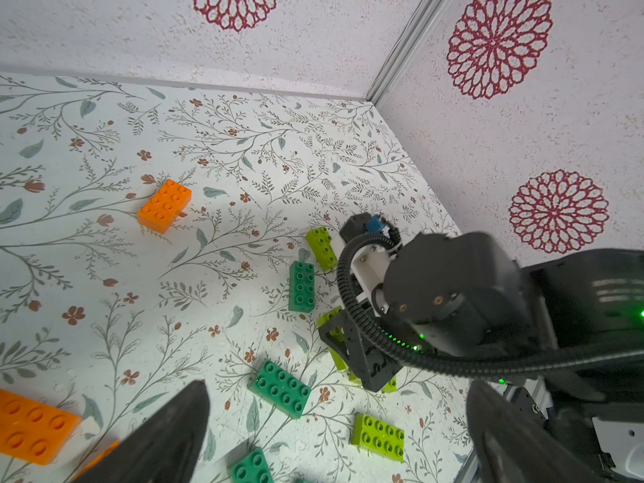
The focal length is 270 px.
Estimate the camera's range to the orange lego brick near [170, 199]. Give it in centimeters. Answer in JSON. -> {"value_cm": 34.8}
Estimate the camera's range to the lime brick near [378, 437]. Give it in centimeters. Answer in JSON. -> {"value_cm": 32.9}
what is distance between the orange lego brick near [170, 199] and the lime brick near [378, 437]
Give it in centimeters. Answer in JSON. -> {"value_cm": 37.9}
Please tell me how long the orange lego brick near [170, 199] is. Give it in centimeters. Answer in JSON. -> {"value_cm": 6.4}
